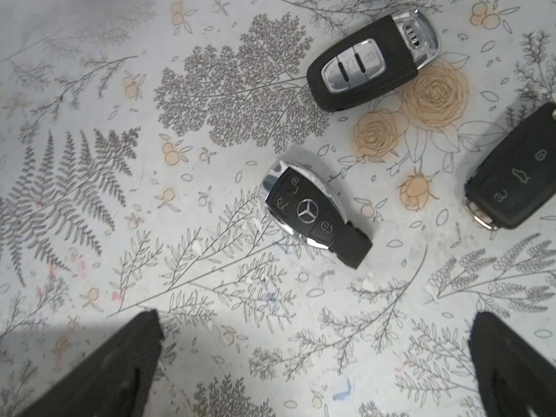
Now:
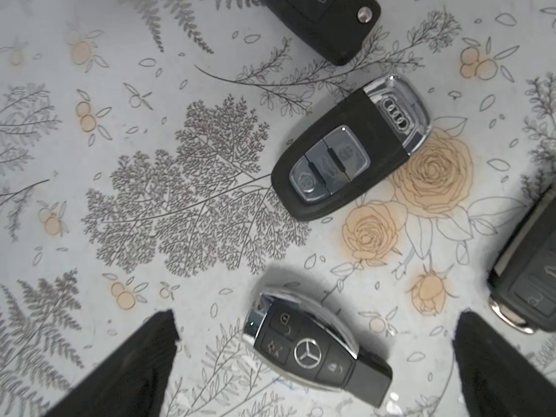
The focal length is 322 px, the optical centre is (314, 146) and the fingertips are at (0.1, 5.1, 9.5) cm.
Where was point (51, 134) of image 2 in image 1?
[148, 23]
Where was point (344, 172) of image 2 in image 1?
[364, 73]
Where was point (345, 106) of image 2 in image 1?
[374, 25]
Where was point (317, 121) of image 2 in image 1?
[351, 34]
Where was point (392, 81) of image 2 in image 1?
[414, 13]
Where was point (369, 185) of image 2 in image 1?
[382, 88]
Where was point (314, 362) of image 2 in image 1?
[311, 219]
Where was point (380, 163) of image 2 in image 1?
[394, 71]
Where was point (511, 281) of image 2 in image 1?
[483, 178]
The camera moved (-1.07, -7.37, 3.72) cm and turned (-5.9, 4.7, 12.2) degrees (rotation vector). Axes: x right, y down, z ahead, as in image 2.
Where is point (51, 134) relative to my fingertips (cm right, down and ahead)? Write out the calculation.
Same point in image 1: (148, 23)
Lens distortion: small, but non-square pixels can throw off triangulation
Depth by eye ≈ 18.5 cm
Right of the camera = (x - centre x) · depth / focal length = (51 - 314) · 18.5 / 322 = -15.1 cm
Down from the camera = (y - centre y) · depth / focal length = (134 - 146) · 18.5 / 322 = -0.7 cm
Offset = (right, down, depth) - fingertips = (-15.1, -0.7, 18.5) - (0.1, 5.1, 9.5) = (-15.2, -5.8, 9.0) cm
Would the fingertips close on that exact spot? no
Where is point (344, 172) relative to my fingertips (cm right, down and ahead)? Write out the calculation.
Same point in image 1: (364, 73)
Lens distortion: small
Without the rotation = (364, 73) rotated by (5.9, -4.7, -12.2) degrees = (318, 32)
Parallax in y = 32 - 172 = -140 px
Pixels from centre = 32 - 146 = -114 px
Depth = (focal length · move down - pixels from centre · move ahead) / parallax = (322 · (-7.37) - (-114) · 3.72) / (-140) = (-2373.14 - (-424.08)) / (-140) = -1949.06 / (-140) = 13.9 cm
Right of the camera = (x - centre x) · depth / focal length = (344 - 314) · 13.9 / 322 = 1.3 cm
Down from the camera = (y - centre y) · depth / focal length = (172 - 146) · 13.9 / 322 = 1.1 cm
Offset = (right, down, depth) - fingertips = (1.3, 1.1, 13.9) - (0.1, 5.1, 9.5) = (1.2, -4.0, 4.4) cm
Would the fingertips close on that exact spot? no
